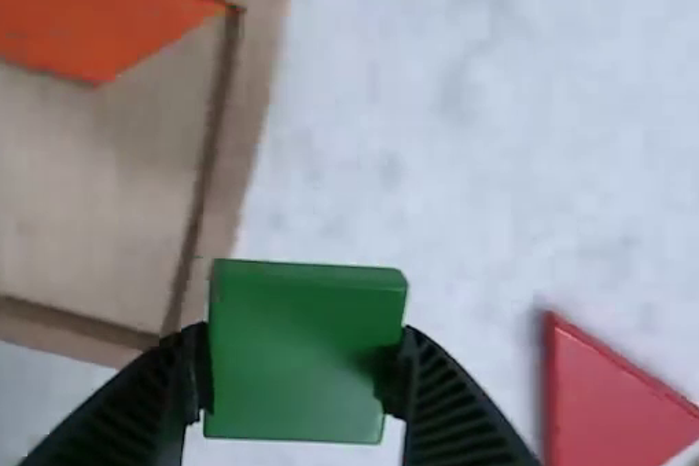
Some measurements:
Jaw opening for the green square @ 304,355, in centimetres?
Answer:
3.2 centimetres.
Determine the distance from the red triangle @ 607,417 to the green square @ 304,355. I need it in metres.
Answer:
0.116 metres.
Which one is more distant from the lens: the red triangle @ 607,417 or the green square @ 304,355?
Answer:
The red triangle.
